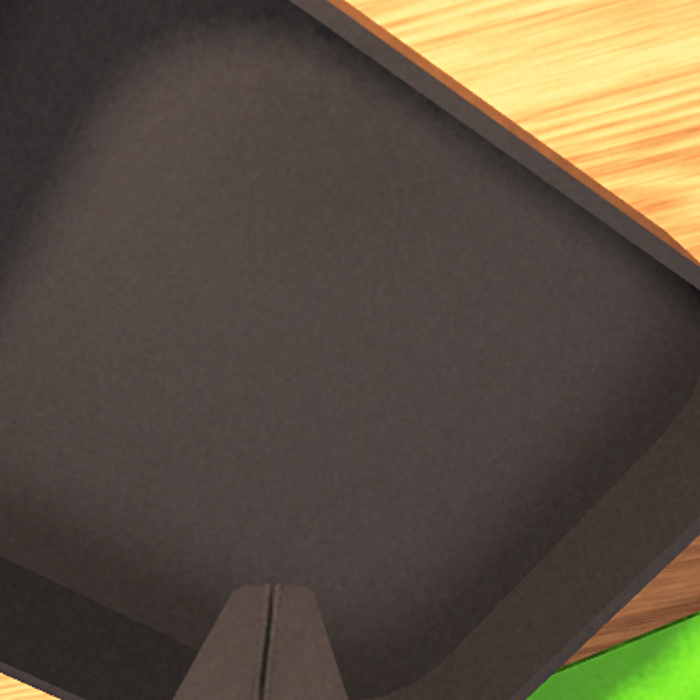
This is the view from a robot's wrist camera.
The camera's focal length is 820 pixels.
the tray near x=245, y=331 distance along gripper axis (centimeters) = 11.4
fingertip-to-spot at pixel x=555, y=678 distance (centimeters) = 20.3
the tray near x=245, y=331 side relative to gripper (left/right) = left
